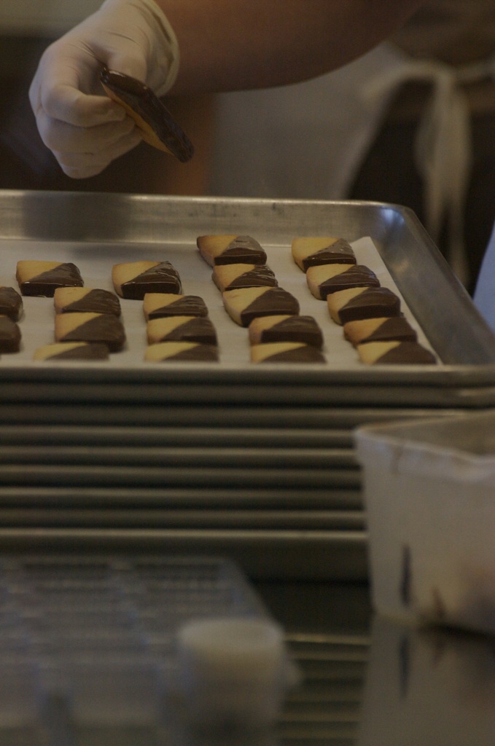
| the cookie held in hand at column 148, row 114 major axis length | 70 mm |
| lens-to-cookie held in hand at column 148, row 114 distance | 773 mm |
